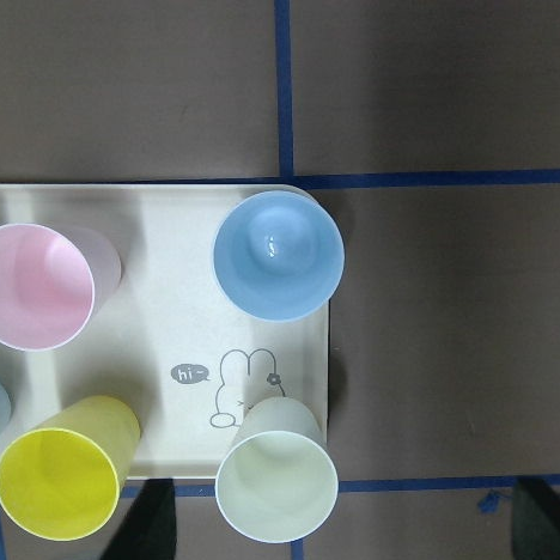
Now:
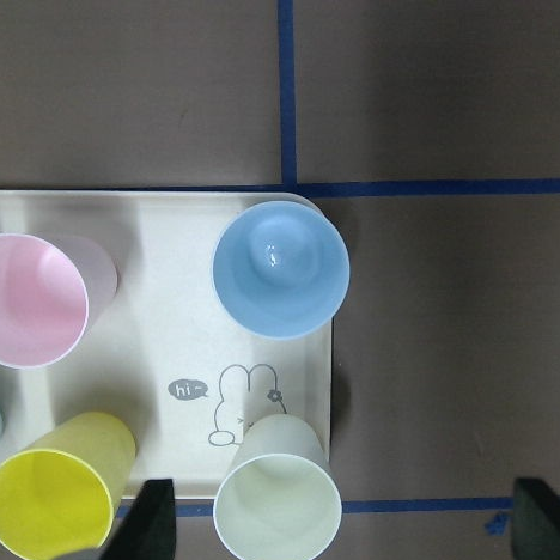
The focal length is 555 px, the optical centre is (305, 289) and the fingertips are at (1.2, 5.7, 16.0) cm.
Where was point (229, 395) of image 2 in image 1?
[229, 379]
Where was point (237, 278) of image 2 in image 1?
[237, 266]
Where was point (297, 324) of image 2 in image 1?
[295, 309]
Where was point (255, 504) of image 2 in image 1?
[255, 482]
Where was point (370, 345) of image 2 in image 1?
[365, 330]
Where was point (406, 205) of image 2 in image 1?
[399, 195]
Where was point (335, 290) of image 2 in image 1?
[331, 277]
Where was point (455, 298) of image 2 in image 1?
[446, 285]
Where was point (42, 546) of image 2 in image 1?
[50, 522]
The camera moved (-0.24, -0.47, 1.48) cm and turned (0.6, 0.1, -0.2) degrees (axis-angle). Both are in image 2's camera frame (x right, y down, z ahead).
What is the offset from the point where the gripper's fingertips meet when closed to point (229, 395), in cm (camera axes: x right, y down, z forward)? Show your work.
In image 1: (229, 379)
Lens distortion: small
With the camera's turn undone = (229, 379) rotated by (-0.6, -0.1, 0.2) degrees = (228, 385)
Disparity in y = 385 - 395 = -10 px
Pixels from centre = 385 - 289 = 96 px
Depth = (focal length × move down - pixels from centre × move ahead) / disparity = (555 × (-0.47) - 96 × 1.48) / (-10) = (-260.85 - 142.08) / (-10) = -402.93 / (-10) = 40.3 cm
Right of the camera = (x - centre x) × depth / focal length = (229 - 305) × 40.3 / 555 = -5.5 cm
Down from the camera = (y - centre y) × depth / focal length = (395 - 289) × 40.3 / 555 = 7.7 cm
From the fingertips = (right, down, depth) - fingertips = (-5.5, 7.7, 40.3) - (1.2, 5.7, 16.0) = (-6.7, 2.0, 24.3) cm
Would the fingertips close on that exact spot? no
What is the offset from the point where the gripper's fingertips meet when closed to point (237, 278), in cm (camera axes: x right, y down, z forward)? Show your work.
In image 1: (237, 266)
Lens distortion: small
With the camera's turn undone = (237, 266) rotated by (-0.6, -0.1, 0.2) degrees = (236, 272)
Disparity in y = 272 - 278 = -6 px, too small to triangulate
Depth by eye ≈ 35.1 cm
Right of the camera = (x - centre x) × depth / focal length = (237 - 305) × 35.1 / 555 = -4.3 cm
Down from the camera = (y - centre y) × depth / focal length = (278 - 289) × 35.1 / 555 = -0.7 cm
From the fingertips = (right, down, depth) - fingertips = (-4.3, -0.7, 35.1) - (1.2, 5.7, 16.0) = (-5.5, -6.4, 19.1) cm
Would the fingertips close on that exact spot? no
